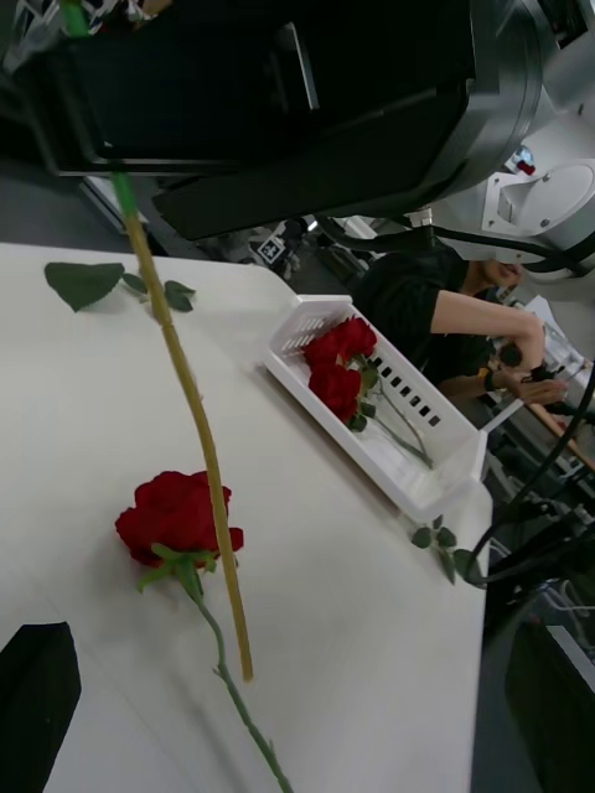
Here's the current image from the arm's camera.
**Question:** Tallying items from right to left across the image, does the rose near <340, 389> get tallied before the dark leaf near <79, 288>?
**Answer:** Yes

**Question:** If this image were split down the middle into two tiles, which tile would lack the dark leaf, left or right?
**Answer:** Right

